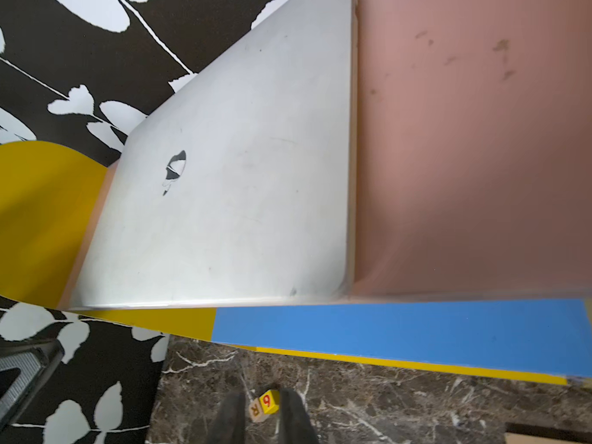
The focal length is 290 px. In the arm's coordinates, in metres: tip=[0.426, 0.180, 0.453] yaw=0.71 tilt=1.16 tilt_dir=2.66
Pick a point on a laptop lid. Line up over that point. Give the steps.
Laptop lid: pixel (228, 195)
Spot straight below the gripper: (479, 424)
Error right in the picture: about -0.038 m
Error up in the picture: about 0.109 m
Picture right, in the arm's axes = (cos(yaw), sin(yaw)) = (cos(0.71), sin(0.71)) = (0.758, 0.652)
Picture up, in the arm's axes = (-sin(yaw), cos(yaw)) = (-0.652, 0.758)
Move = error right * picture right + error up * picture up = -0.038 * (0.758, 0.652) + 0.109 * (-0.652, 0.758) = (-0.100, 0.058) m
Goal = tip + move = (0.426, 0.180) + (-0.100, 0.058) = (0.326, 0.238) m
Length of the move = sqrt((-0.100)^2 + 0.058^2) = 0.116 m
Lined up already (within 0.02 m)? 0.116 >= 0.02, so no
